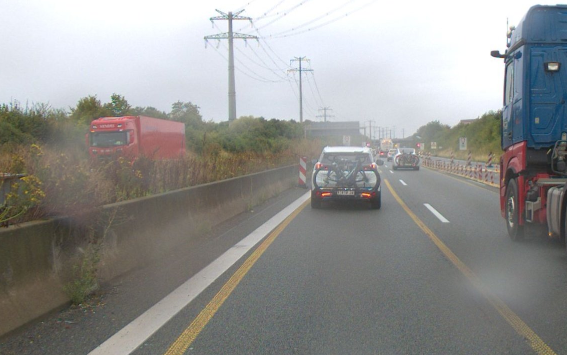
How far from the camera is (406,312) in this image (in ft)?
25.1

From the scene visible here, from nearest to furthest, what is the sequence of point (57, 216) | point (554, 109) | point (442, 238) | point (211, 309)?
1. point (211, 309)
2. point (57, 216)
3. point (554, 109)
4. point (442, 238)

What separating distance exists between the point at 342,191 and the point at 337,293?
37.8 feet

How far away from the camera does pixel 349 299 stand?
835 centimetres

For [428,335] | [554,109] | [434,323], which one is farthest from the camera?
[554,109]

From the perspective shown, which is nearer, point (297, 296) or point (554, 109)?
point (297, 296)

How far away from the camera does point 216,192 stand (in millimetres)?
16529

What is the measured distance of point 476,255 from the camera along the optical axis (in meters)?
11.7

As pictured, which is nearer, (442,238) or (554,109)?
(554,109)

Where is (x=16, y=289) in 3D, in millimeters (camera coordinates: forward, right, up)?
(7102, -2234, -890)

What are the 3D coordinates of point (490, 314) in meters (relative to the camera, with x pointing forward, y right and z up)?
(7.50, 1.94, -1.23)

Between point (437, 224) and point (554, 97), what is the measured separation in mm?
4983

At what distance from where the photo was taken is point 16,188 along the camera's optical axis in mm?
8180

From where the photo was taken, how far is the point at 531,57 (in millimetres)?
12483

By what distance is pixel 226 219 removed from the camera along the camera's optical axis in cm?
1679

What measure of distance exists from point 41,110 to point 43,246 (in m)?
70.7

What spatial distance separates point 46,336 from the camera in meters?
6.86

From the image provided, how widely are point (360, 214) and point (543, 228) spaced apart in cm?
710

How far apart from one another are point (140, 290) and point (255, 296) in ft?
4.31

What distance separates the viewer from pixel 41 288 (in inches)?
298

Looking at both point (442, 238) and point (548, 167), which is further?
point (442, 238)

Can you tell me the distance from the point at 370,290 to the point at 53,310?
3.33 m

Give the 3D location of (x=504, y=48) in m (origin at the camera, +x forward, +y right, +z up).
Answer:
(13.73, 3.84, 2.14)
